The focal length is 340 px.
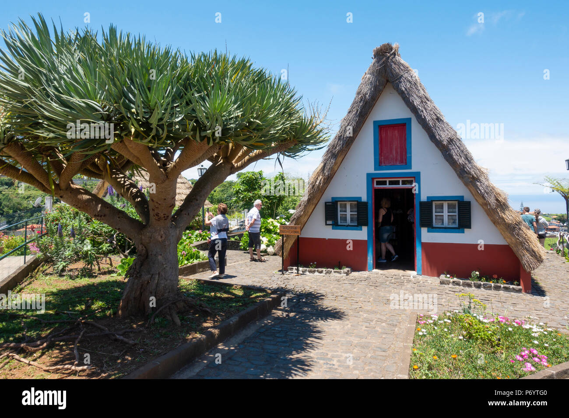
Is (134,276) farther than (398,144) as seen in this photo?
No

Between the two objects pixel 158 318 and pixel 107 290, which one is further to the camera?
pixel 107 290

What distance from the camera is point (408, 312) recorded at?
261 inches

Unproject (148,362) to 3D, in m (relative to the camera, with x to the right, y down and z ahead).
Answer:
(-1.64, 1.85, 4.10)

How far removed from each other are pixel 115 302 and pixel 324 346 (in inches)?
156

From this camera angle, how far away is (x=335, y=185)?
410 inches

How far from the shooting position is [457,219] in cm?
913

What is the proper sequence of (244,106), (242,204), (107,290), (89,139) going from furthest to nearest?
(242,204) → (107,290) → (244,106) → (89,139)

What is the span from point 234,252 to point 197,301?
8266mm

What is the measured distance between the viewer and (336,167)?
10203mm

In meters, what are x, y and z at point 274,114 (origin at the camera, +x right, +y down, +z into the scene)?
(-0.15, -1.38, 4.99)

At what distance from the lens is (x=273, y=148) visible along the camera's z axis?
21.9 ft

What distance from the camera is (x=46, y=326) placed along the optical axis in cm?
516

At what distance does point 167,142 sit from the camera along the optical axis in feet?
13.8

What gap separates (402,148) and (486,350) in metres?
6.33

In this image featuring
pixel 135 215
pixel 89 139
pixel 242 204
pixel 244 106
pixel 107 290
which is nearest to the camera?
pixel 89 139

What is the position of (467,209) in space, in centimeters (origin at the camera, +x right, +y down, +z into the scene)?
(478, 2, 891)

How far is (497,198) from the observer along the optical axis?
8.20 meters

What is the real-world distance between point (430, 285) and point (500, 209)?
248cm

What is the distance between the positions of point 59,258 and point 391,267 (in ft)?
30.2

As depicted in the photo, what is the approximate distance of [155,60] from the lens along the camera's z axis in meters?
4.38

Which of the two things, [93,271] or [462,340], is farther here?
[93,271]

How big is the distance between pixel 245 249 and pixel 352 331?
30.2ft
